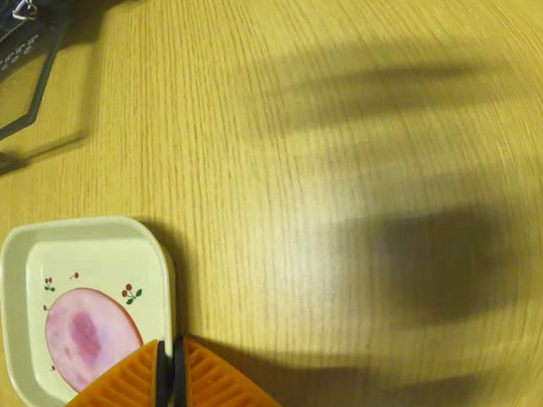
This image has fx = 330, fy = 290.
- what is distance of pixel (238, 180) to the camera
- The z-distance from the camera to pixel (238, 180) is 6.1 inches.
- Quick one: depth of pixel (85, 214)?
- From the lens, pixel (85, 214) is about 6.9 inches away.
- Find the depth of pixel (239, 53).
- The estimated depth of pixel (239, 53) from the camera is 6.5 inches.
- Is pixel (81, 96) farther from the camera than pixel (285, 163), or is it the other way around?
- Given pixel (81, 96) and pixel (285, 163), the farther one from the lens is pixel (81, 96).
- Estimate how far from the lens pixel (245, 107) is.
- Pixel (245, 107) sits 6.3 inches from the camera.
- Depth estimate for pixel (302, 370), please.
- Pixel (302, 370) has a depth from the camera of 5.1 inches.
